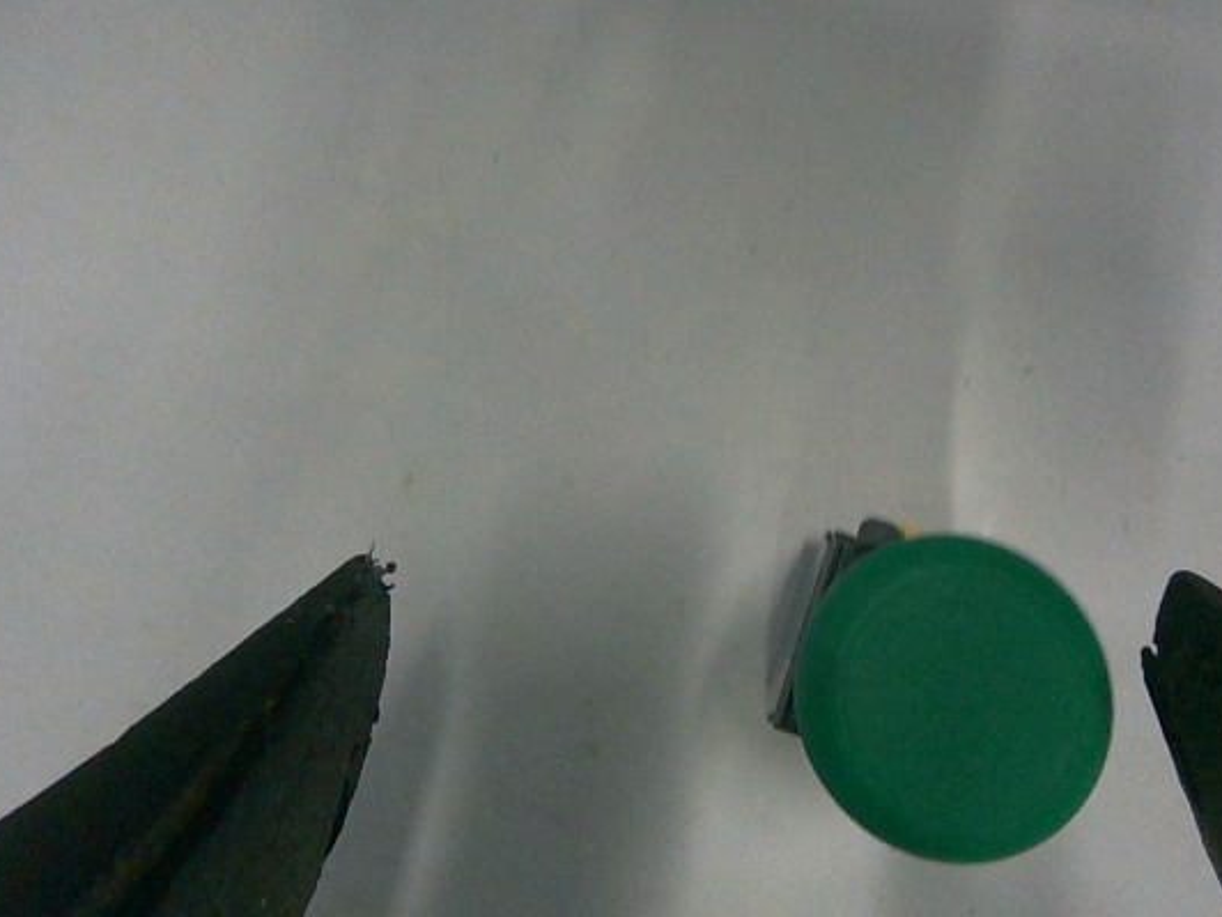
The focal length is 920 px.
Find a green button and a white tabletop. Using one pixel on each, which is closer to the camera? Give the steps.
Green button: at (954, 697), depth: about 10.6 cm
White tabletop: at (504, 159), depth: about 20.9 cm
Compare the depths: 10.6 < 20.9
Closer: green button
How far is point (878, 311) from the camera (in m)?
0.200
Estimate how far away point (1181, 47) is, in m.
0.218
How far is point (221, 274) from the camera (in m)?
0.204
